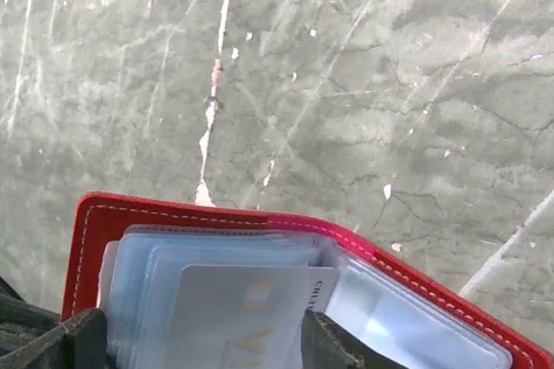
Q1. Is the gripper's aim off the silver credit card @ <232, 356> by no more than 2 inches? Return a boolean.
A1. True

Q2. Estimate the distance between the fingertips and the pale blue pockets @ <407, 333>. I need it in inches.
A2. Around 2.5 inches.

